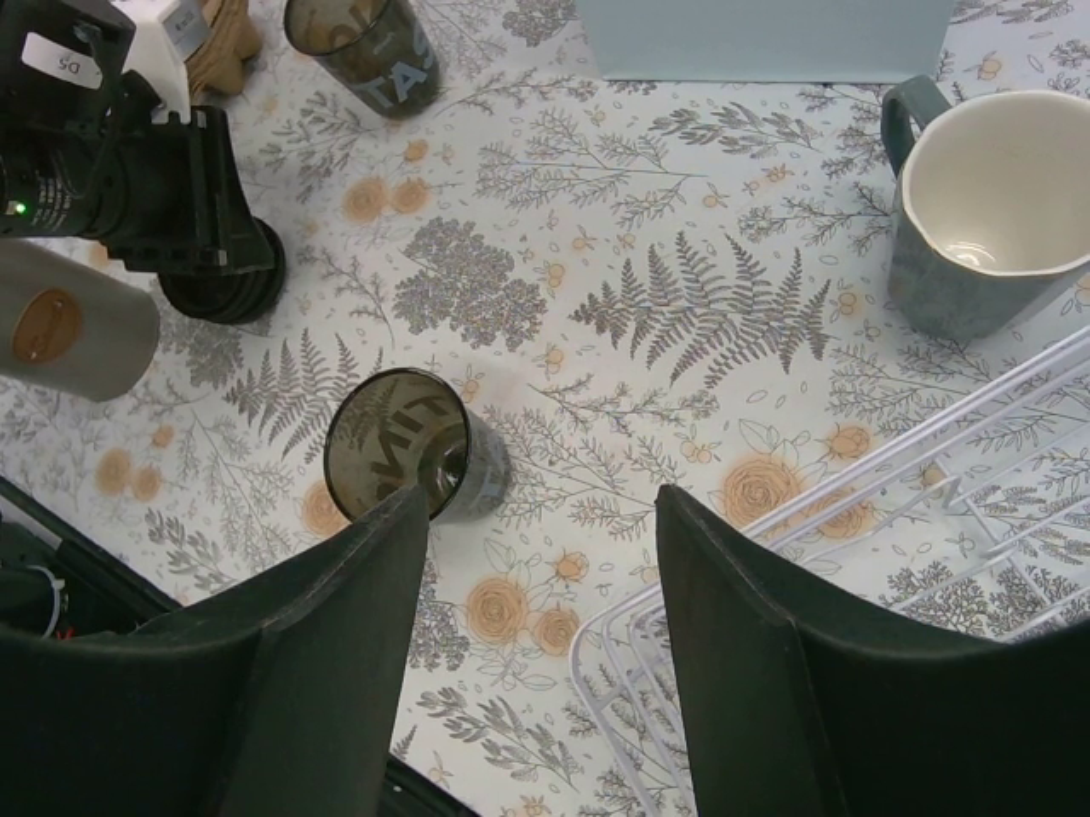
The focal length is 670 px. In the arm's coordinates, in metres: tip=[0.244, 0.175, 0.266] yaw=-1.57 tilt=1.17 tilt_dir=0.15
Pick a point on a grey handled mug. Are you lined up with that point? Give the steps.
Grey handled mug: at (993, 179)
Where the gripper would land, going straight down: (695, 563)
Error right in the picture ≈ 0.153 m
Error up in the picture ≈ 0.160 m
Picture right, in the arm's axes = (cos(yaw), sin(yaw)) = (cos(-1.57), sin(-1.57)) = (0.001, -1.000)
Picture up, in the arm's axes = (-sin(yaw), cos(yaw)) = (1.000, 0.001)
Move = error right × picture right + error up × picture up = 0.153 × (0.001, -1.000) + 0.160 × (1.000, 0.001) = (0.160, -0.153) m
New position = tip + move = (0.244, 0.175) + (0.160, -0.153) = (0.404, 0.022) m
Length of the move = √(0.160² + (-0.153)²) = 0.221 m
Lined up (within 0.02 m)? 0.221 ≥ 0.02, so no
